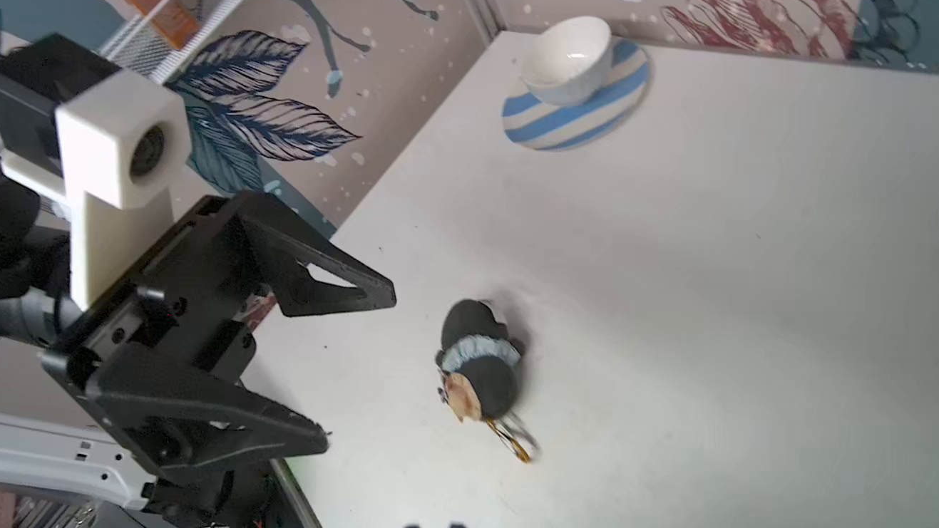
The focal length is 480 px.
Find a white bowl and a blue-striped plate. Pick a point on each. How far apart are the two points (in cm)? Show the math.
White bowl: at (560, 55), depth ≈ 65.8 cm
Blue-striped plate: at (541, 127), depth ≈ 66.7 cm
Difference across the image ≈ 9.2 cm
Depth difference = 66.7 − 65.8 = 0.9 cm
Total distance = √(difference across the image² + depth difference²) = √(9.2² + 0.9²) = 9.2 cm
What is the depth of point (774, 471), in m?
0.362
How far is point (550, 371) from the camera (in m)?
0.491
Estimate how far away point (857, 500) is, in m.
0.332
